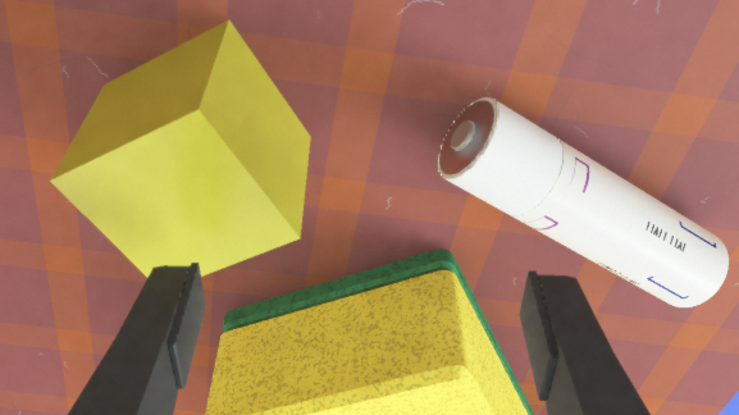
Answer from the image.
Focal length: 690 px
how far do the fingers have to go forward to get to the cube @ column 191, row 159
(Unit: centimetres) roughly 0.8 centimetres
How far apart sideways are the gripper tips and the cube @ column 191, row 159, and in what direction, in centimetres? 2.9 centimetres to the left
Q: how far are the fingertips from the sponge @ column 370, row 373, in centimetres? roughly 3.8 centimetres
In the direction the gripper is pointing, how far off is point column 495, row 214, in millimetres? roughly 41 millimetres
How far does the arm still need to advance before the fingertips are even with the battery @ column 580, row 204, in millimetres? roughly 23 millimetres
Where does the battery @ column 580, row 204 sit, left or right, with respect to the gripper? right
